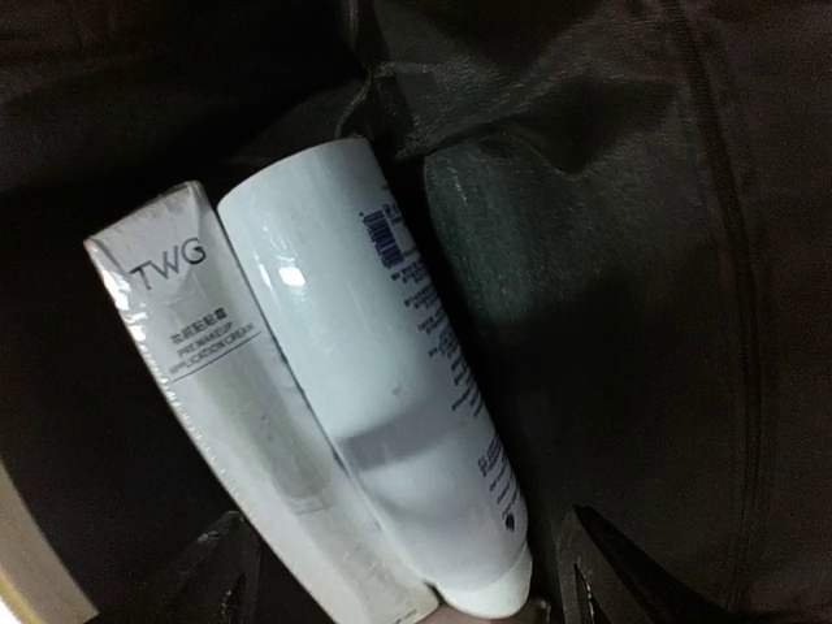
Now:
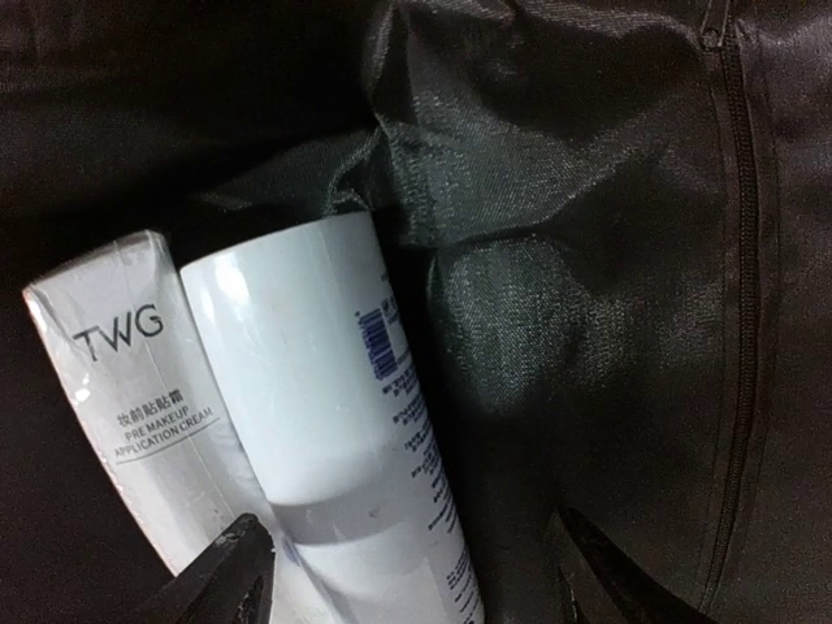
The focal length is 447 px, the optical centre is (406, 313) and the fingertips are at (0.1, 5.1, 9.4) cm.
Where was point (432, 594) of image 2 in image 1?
[471, 489]
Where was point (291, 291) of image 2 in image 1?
[305, 200]
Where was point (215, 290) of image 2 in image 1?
[244, 210]
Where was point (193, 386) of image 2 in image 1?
[235, 305]
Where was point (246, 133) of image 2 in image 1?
[257, 94]
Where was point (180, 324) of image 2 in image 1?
[220, 253]
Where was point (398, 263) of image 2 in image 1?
[397, 177]
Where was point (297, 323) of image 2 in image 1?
[312, 225]
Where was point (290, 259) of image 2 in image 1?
[301, 174]
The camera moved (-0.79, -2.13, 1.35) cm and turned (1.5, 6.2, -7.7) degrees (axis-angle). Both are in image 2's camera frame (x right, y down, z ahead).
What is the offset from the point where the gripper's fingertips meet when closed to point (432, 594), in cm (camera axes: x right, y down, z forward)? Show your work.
In image 1: (471, 489)
Lens distortion: too large to triangulate
Estimated depth ≈ 9.6 cm
Right of the camera ≈ 0.6 cm
Down from the camera ≈ 7.0 cm
From the fingertips = (right, down, depth) − fingertips = (0.6, 7.0, 9.6) − (0.1, 5.1, 9.4) = (0.5, 1.9, 0.2) cm
Between the fingers? maybe
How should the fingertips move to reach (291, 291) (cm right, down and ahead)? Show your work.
In image 1: (305, 200)
Lens distortion: small
Without the rotation = (305, 200) rotated by (-1.5, -6.2, 7.7) degrees = (270, 193)
Disparity in y = 193 − 291 = -98 px
Pixels from centre = 193 − 313 = -120 px
Depth = (focal length × move down − pixels from centre × move ahead) / disparity = (447 × (-2.13) − (-120) × 1.35) / (-98) = (-952.11 − (-162)) / (-98) = -790.11 / (-98) = 8.1 cm
Right of the camera = (x − centre x) × depth / focal length = (291 − 406) × 8.1 / 447 = -2.1 cm
Down from the camera = (y − centre y) × depth / focal length = (291 − 313) × 8.1 / 447 = -0.4 cm
From the fingertips = (right, down, depth) − fingertips = (-2.1, -0.4, 8.1) − (0.1, 5.1, 9.4) = (-2.2, -5.5, -1.3) cm
Between the fingers? no
